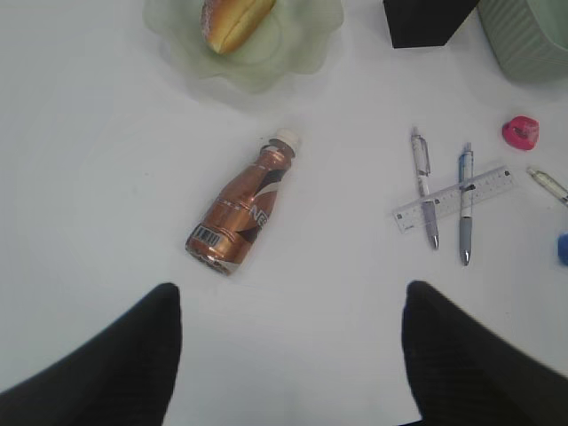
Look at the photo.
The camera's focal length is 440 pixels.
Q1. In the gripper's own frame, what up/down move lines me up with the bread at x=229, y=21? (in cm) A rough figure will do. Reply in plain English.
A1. In the end effector's frame, the vertical correction needed to align with the bread at x=229, y=21 is 8 centimetres up.

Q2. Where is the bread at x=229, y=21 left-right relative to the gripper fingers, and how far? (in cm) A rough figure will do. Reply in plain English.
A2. The left/right gap between the gripper fingers and the bread at x=229, y=21 measures 6 centimetres to the left.

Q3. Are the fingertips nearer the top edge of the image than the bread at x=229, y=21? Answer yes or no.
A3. No.

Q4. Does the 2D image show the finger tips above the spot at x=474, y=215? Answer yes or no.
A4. No.

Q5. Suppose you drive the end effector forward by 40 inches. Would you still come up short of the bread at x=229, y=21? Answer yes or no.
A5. no

